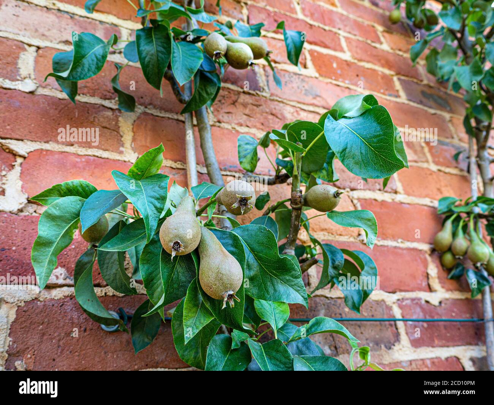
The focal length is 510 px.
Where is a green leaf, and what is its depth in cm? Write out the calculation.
Position in the image: (54, 235)
Edges: (38, 283), (72, 195)
Size in pixels = sqrt((72 - 38)^2 + (283 - 195)^2) = 94 px
Physical size: about 9.5 cm
Depth = focal length * physical size / size in pixels = 510 * 9.5 / 94 = 51.5 cm
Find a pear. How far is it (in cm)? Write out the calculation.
Position in the image: (217, 269)
Edges: (203, 226), (231, 306)
Size in pixels = sqrt((231 - 203)^2 + (306 - 226)^2) = 85 px
Physical size: about 7.8 cm
Depth = focal length * physical size / size in pixels = 510 * 7.8 / 85 = 46.8 cm
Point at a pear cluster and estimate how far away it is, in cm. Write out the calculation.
Position in the image: (235, 49)
Edges: (204, 45), (268, 53)
Size in pixels = sqrt((268 - 204)^2 + (53 - 45)^2) = 64 px
Physical size: about 8.6 cm
Depth = focal length * physical size / size in pixels = 510 * 8.6 / 64 = 68.5 cm
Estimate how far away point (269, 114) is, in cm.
88.3
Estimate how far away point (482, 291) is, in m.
0.909
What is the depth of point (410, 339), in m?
0.827
